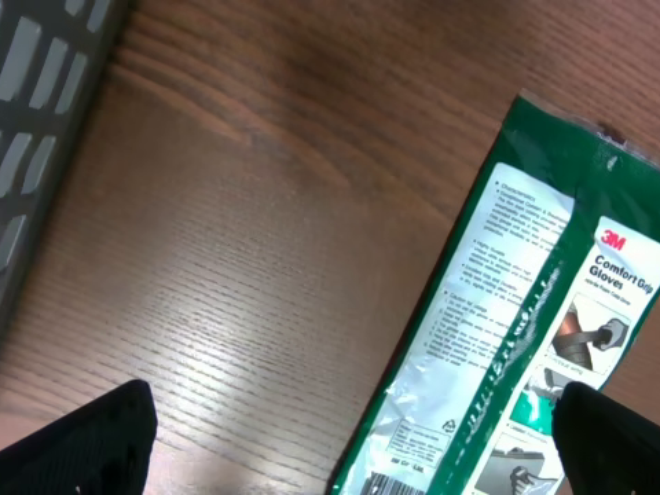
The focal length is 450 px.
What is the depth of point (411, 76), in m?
0.25
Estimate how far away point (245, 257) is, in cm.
25.1
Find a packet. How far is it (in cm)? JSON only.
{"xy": [578, 222], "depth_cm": 25.9}
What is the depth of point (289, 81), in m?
0.24
